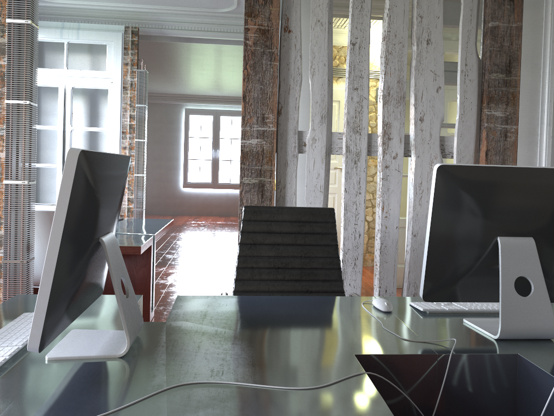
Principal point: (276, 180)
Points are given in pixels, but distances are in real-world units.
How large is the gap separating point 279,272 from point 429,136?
3.65 feet

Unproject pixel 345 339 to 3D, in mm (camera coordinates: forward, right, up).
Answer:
(1291, 186, -427)

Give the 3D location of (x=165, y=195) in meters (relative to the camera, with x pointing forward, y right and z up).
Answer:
(12.01, -2.79, -0.37)

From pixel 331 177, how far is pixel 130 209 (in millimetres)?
2458

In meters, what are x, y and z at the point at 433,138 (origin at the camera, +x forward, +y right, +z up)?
(2.54, 0.83, 0.22)

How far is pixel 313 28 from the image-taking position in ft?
8.10

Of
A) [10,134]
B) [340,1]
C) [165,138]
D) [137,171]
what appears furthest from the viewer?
[165,138]

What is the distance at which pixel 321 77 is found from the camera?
248cm

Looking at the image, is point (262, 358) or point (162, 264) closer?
point (262, 358)

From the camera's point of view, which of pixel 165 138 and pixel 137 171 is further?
pixel 165 138

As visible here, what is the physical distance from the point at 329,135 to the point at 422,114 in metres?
0.51

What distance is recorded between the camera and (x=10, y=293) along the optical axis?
7.86 ft

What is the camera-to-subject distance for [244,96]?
7.88 ft

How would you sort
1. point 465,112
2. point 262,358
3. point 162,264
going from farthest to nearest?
point 162,264 > point 465,112 > point 262,358

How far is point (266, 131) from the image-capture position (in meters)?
2.42

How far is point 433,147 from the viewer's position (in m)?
2.54

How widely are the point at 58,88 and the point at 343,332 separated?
17.9 feet

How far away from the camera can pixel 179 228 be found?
9.33 metres

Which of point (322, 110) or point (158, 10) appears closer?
point (322, 110)

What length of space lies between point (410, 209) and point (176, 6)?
13.1 feet

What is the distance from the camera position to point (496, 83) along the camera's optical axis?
2.52 metres

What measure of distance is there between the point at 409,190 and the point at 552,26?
1134mm

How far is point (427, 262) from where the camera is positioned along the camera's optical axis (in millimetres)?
1409
